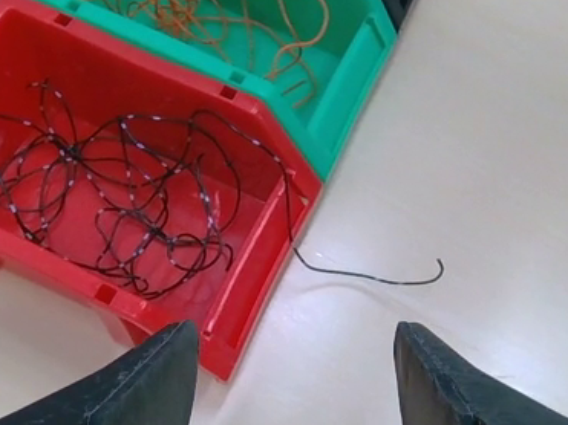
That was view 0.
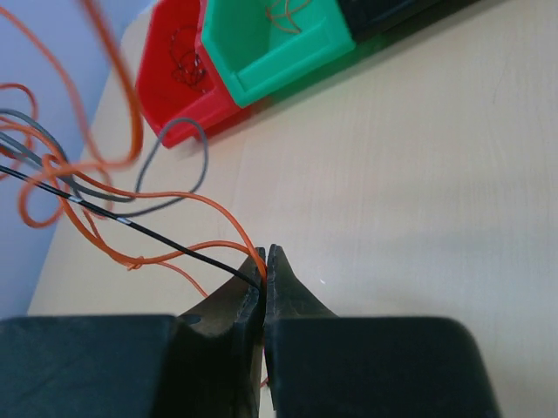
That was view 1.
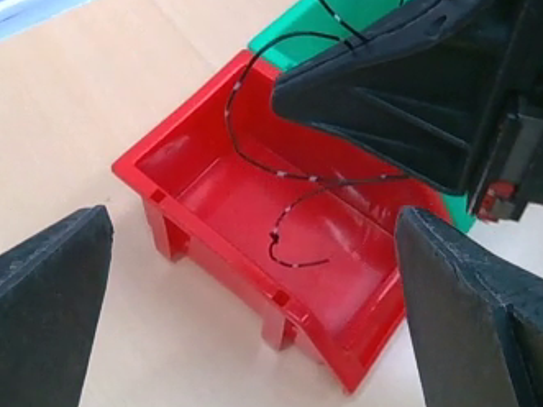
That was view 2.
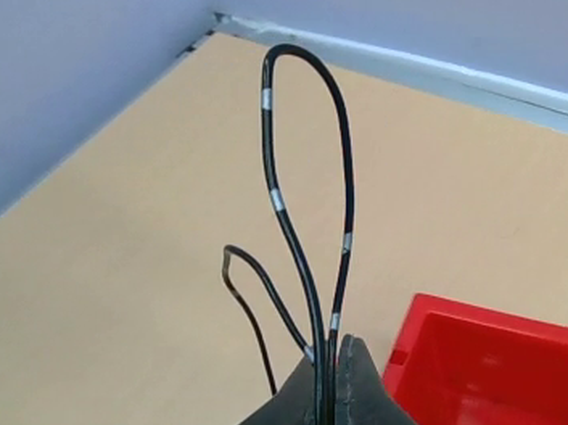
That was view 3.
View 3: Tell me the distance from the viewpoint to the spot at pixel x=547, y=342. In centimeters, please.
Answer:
25.2
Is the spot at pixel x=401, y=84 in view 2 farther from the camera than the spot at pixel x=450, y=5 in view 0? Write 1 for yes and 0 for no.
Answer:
0
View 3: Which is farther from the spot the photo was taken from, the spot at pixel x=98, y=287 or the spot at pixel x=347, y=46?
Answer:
spot at pixel x=347, y=46
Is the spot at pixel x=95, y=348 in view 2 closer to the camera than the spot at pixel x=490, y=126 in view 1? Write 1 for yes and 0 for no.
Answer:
0
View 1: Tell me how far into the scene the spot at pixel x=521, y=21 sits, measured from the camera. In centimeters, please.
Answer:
20.2
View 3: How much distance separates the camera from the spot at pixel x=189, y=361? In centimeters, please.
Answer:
39.4
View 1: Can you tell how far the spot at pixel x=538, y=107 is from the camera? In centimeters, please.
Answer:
18.2
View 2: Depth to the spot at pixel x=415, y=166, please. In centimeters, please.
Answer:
23.2
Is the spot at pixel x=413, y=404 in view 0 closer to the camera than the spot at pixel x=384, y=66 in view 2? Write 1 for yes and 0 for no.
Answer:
1
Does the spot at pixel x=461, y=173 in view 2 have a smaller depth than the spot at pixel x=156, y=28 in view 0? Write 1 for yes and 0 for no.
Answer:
1
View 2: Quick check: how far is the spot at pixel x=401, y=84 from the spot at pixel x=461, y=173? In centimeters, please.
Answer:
3.7
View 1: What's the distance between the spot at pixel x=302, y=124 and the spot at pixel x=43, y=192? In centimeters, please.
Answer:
63.2
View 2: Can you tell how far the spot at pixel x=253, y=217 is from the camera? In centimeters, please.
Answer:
43.5
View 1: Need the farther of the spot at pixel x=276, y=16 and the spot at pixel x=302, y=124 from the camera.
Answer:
spot at pixel x=276, y=16
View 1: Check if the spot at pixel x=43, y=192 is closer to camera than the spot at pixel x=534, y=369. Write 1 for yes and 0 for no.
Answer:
0
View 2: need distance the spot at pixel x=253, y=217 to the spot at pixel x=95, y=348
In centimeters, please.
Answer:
12.8
